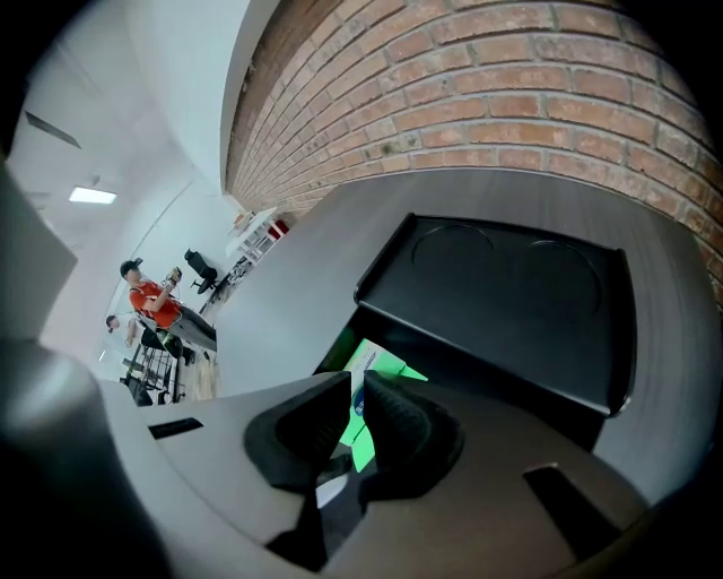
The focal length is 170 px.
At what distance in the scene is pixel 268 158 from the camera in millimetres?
905

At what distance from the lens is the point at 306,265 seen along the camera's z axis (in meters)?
0.42

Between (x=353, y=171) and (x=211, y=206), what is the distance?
3585 millimetres

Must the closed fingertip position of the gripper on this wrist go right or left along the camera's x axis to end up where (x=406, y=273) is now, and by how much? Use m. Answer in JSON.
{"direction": "right", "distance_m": 0.054}

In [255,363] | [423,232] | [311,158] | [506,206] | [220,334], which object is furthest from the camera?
[311,158]

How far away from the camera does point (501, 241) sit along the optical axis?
0.13m

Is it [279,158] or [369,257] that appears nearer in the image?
[369,257]

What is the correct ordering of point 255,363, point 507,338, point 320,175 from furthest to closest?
point 320,175 → point 255,363 → point 507,338

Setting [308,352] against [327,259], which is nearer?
[308,352]

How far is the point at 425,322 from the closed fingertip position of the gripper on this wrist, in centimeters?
7.0

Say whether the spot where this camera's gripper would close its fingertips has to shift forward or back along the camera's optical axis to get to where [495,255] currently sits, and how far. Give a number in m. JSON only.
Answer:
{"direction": "forward", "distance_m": 0.025}

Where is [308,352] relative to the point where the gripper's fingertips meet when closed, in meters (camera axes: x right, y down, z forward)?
(-0.075, 0.056, 0.154)

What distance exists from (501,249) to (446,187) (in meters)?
0.30

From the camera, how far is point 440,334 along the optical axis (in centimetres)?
12.3

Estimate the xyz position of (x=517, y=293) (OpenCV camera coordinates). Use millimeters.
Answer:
(124, 7, 106)

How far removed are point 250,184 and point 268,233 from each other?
0.60m

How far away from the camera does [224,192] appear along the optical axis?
7.972ft

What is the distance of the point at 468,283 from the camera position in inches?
5.23

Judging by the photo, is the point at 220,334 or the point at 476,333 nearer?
the point at 476,333

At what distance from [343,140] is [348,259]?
1.642 ft

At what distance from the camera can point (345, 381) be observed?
0.10m

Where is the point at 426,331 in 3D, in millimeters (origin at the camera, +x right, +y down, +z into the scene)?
(53, 38, 130)

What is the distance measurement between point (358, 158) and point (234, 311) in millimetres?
699

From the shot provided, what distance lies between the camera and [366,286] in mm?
181

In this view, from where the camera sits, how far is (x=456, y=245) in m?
0.16

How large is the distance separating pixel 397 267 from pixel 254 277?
22.47 inches

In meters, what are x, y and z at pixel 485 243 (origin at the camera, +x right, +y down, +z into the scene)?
(0.122, -0.040, 0.142)
